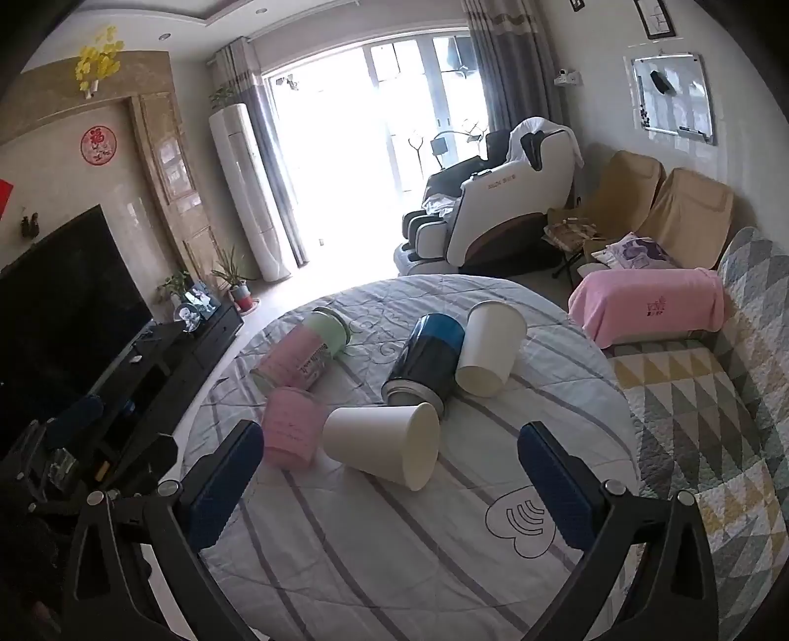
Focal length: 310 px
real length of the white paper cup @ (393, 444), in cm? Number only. 9.9
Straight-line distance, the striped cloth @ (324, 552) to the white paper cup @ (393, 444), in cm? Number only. 11.6
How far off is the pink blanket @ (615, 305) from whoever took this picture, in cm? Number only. 64.8
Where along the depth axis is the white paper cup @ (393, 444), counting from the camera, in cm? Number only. 21.1
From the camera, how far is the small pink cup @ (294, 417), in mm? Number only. 271
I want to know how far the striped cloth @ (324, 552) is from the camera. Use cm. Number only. 20.2
